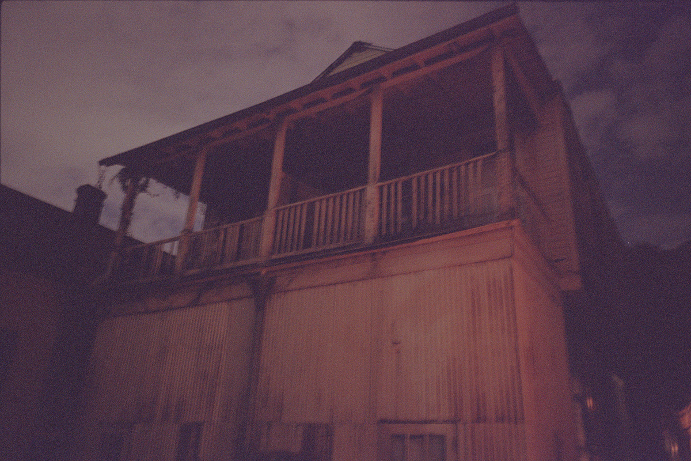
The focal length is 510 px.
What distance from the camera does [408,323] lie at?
8.09 m

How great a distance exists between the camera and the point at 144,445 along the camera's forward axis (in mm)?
10680

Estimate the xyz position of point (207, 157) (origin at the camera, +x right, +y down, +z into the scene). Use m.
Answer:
(-3.77, -2.00, 14.00)

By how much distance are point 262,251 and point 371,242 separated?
8.92 ft

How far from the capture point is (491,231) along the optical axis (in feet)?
25.2

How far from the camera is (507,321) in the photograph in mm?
7191

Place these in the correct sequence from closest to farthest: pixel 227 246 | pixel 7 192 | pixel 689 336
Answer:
pixel 227 246 → pixel 7 192 → pixel 689 336

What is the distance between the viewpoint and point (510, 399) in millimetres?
6758

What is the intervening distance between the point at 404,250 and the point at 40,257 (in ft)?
34.5

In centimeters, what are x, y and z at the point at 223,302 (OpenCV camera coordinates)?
(-260, 154, 1095)

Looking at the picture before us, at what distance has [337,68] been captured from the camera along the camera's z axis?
16078mm

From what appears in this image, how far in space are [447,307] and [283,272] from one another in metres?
3.66

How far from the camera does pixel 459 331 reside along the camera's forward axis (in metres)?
7.53

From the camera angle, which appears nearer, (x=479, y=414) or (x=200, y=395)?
(x=479, y=414)

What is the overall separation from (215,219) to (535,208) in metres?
11.0

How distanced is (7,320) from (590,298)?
46.0 feet

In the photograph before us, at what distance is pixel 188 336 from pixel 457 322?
6322 mm

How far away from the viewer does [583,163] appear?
13766 mm

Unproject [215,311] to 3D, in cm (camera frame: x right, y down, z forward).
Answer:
(-278, 173, 1100)

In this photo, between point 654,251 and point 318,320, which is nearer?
point 318,320

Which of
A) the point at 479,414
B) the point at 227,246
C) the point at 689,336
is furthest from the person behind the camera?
the point at 689,336

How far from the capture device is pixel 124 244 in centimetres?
1420

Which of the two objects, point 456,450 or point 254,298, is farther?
point 254,298
